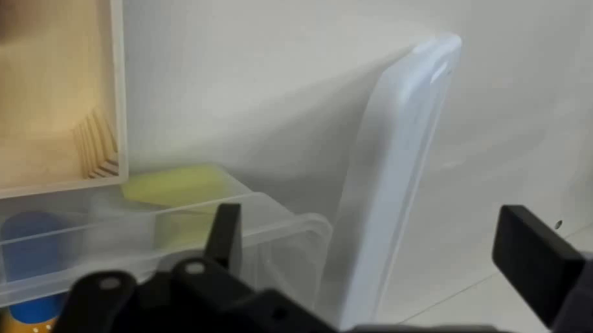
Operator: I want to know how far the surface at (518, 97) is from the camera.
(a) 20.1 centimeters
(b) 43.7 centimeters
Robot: b
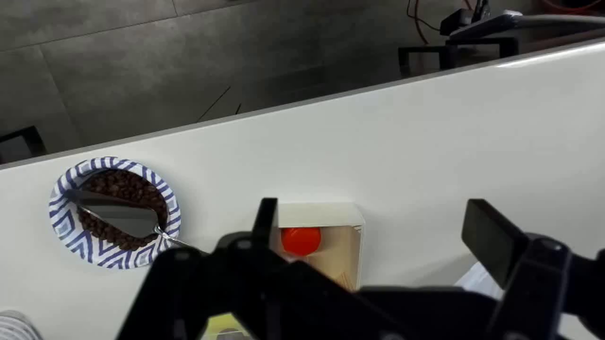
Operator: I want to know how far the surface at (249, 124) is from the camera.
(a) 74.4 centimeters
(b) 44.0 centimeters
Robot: b
